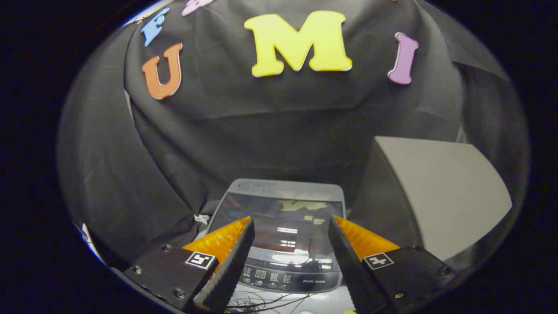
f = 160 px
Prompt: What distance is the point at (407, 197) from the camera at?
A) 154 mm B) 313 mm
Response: A)

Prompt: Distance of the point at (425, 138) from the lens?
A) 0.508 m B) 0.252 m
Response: A)

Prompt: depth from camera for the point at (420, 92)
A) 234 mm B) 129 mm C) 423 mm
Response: C)

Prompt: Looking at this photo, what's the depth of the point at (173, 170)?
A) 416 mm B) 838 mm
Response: B)

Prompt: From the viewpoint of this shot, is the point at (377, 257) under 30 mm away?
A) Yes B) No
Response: B)

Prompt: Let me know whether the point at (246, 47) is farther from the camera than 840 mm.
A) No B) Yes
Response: A)

